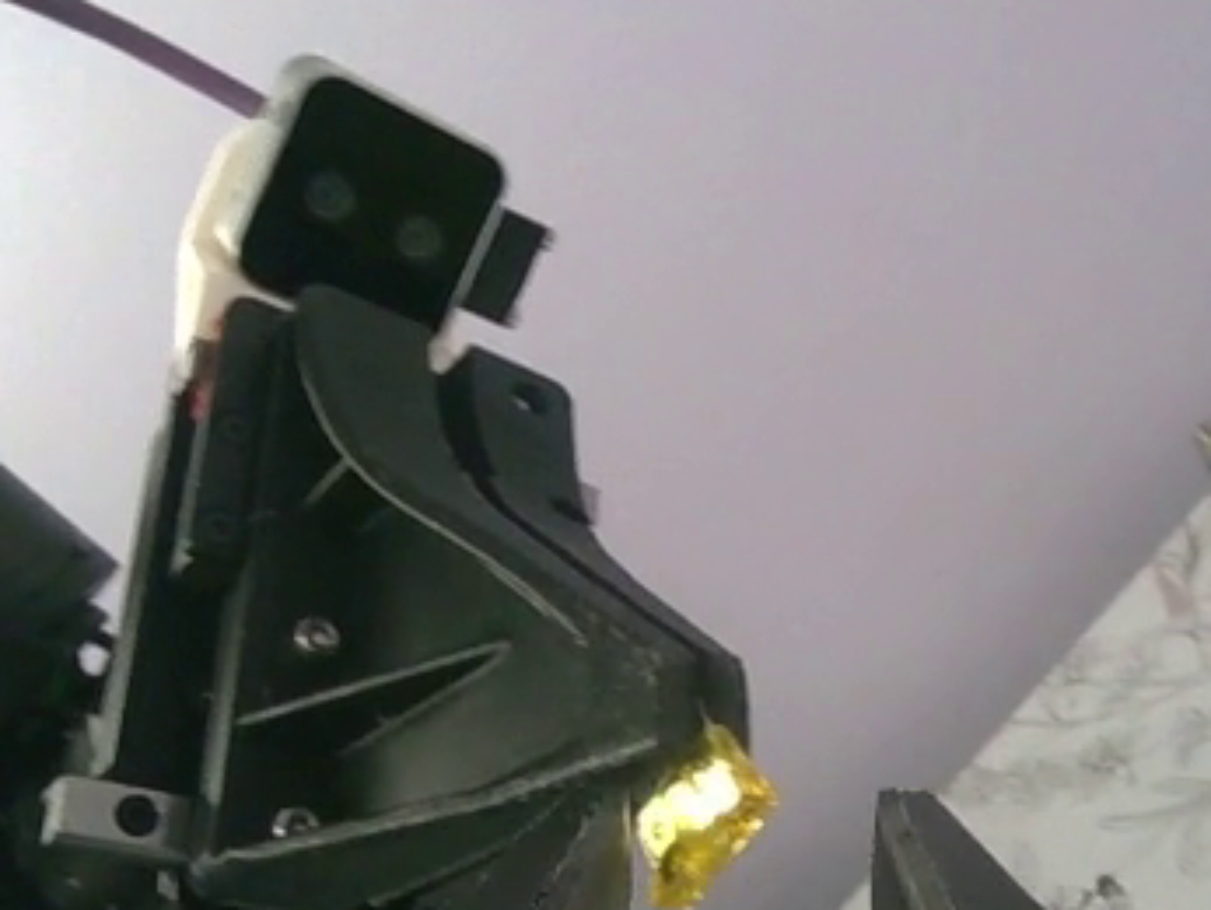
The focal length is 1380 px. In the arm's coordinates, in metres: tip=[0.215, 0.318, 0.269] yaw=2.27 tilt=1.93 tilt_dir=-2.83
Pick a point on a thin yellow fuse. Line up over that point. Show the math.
Thin yellow fuse: at (712, 803)
Where the gripper would land: (714, 821)
Offset right in the image ≈ 0.001 m
Offset up in the image ≈ 0.000 m
Image right, in the arm's axes = (cos(yaw), sin(yaw)) = (cos(2.27), sin(2.27)) = (-0.644, 0.765)
Image up, in the arm's axes = (-sin(yaw), cos(yaw)) = (-0.765, -0.644)
Move = offset right · image right + offset up · image up = 0.001 · (-0.644, 0.765) + 0.000 · (-0.765, -0.644) = (-0.001, 0.001) m
New position = tip + move = (0.215, 0.318) + (-0.001, 0.001) = (0.214, 0.319) m
Length of the move = √((-0.001)² + 0.001²) = 0.001 m
Lined up before the move (within 0.02 m)? 0.001 < 0.02, so yes
